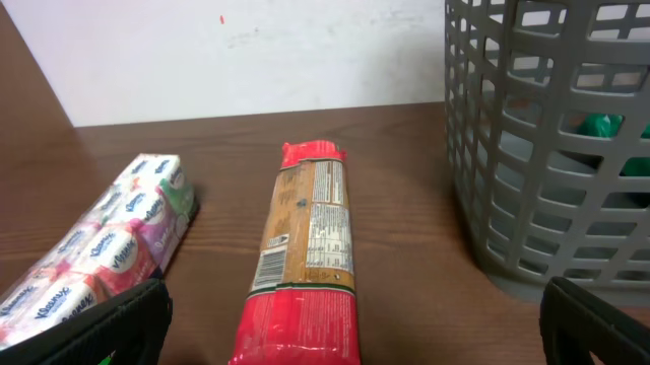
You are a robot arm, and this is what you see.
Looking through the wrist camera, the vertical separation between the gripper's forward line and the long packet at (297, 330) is 12 cm down.
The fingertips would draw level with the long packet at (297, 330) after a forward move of 9 cm.
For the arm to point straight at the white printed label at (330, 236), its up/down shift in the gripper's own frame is 10 cm down.
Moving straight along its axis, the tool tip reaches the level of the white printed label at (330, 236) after 18 cm.
